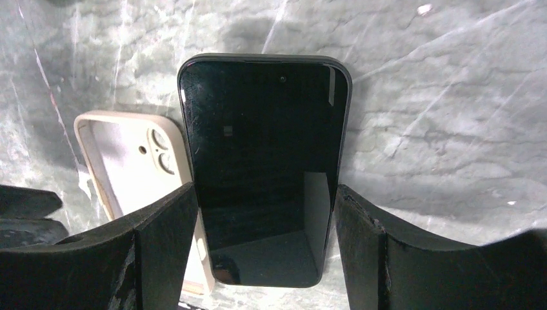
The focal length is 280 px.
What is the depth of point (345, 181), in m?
0.15
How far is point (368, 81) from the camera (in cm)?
12.1
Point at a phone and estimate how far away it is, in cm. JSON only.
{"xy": [264, 103], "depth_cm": 11.7}
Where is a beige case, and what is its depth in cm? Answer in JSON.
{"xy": [131, 142], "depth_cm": 18.1}
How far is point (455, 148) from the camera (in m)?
0.12
